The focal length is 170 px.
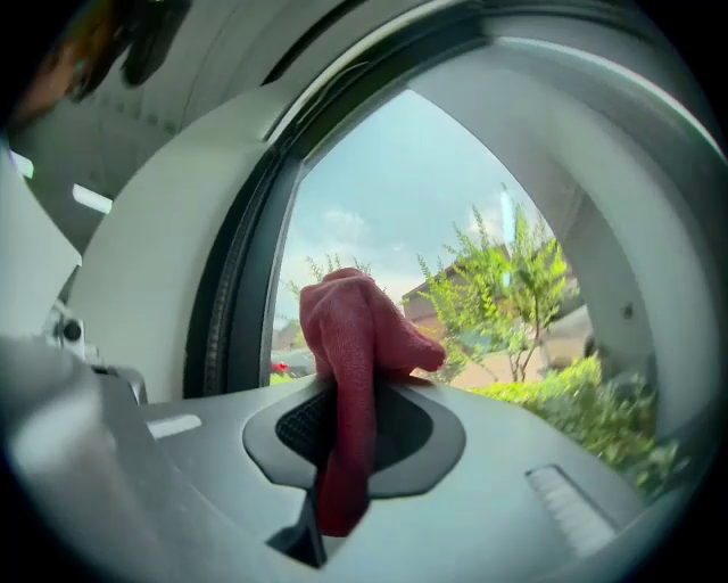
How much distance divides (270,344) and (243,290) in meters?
0.111

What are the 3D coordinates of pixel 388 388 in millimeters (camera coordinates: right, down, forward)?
(13, 51, 79)

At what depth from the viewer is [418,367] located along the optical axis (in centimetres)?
9.4

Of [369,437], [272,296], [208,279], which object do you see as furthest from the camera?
[272,296]

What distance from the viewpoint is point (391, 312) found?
9.9cm

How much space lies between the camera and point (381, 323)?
98 mm

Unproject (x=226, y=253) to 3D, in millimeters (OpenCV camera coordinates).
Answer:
(-253, -64, 268)

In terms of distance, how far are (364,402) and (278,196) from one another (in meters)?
0.472

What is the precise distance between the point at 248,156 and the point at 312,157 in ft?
0.694

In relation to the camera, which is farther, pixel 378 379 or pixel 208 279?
pixel 208 279

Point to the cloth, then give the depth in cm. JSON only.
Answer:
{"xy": [355, 364], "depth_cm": 8.6}

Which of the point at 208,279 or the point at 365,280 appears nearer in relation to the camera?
the point at 365,280

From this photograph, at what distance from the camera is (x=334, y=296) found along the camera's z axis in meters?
0.104

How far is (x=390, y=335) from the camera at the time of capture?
9.6 centimetres

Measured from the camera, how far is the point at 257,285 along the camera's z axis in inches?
11.57

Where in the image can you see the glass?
(432, 229)

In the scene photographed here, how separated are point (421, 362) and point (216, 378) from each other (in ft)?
0.946

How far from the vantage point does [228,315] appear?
239mm

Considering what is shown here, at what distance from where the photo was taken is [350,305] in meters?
0.100
